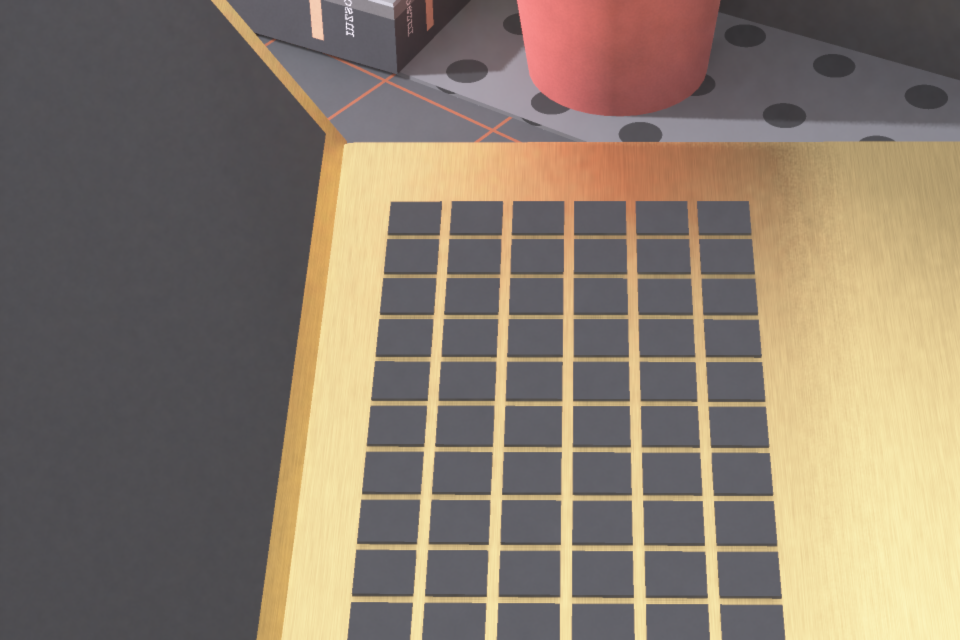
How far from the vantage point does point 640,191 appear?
0.774 metres

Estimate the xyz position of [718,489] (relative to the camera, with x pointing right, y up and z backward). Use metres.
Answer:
(0.064, -0.046, -0.669)

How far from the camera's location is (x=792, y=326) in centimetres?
72.2

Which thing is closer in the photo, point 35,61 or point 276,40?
point 35,61

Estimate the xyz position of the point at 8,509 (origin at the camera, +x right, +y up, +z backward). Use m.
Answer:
(-0.105, -0.042, -0.554)

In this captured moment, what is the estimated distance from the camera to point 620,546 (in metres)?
0.655

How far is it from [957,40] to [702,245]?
13.9 centimetres

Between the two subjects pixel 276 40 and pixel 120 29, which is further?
pixel 276 40

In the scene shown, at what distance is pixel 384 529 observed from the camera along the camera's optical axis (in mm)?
660

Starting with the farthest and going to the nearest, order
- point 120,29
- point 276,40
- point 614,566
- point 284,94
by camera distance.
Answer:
1. point 276,40
2. point 284,94
3. point 120,29
4. point 614,566

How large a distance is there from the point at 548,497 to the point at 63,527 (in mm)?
152

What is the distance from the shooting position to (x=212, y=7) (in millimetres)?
755

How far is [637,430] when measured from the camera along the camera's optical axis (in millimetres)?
689

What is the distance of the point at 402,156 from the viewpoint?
79.1cm

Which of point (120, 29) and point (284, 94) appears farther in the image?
point (284, 94)

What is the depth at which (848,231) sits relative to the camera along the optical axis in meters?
0.755

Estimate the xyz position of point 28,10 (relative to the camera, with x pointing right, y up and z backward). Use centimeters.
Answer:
(-12.0, 8.2, -65.7)

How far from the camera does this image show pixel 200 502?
2.053 feet

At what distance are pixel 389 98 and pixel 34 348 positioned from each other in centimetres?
27.3

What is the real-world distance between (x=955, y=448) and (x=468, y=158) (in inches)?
7.61

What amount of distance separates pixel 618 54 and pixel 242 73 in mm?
129

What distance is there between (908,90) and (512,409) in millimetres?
218

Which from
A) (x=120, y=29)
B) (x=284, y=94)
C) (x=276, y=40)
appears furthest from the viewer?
(x=276, y=40)
